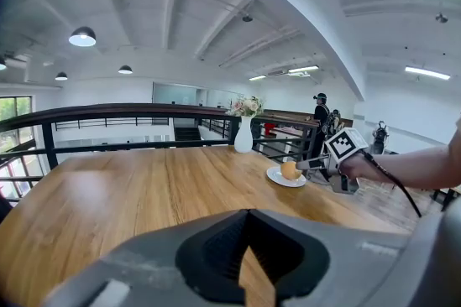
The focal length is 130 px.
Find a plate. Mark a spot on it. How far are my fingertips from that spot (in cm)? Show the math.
Where the fingertips would meet: at (252, 202), depth ~ 11.0 cm
Plate: at (273, 172), depth ~ 51.6 cm
Forward = object depth - fingertip depth = 51.6 - 11.0 = 40.6 cm
Right of the fingertips ~ 11.6 cm
Down from the fingertips ~ 6.3 cm
Total distance = sqrt(forward**2 + right**2 + down**2) = sqrt(40.6**2 + 11.6**2 + 6.3**2) = 42.7 cm
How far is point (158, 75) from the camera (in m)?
5.082
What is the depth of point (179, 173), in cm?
43.0
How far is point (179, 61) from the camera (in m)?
5.254
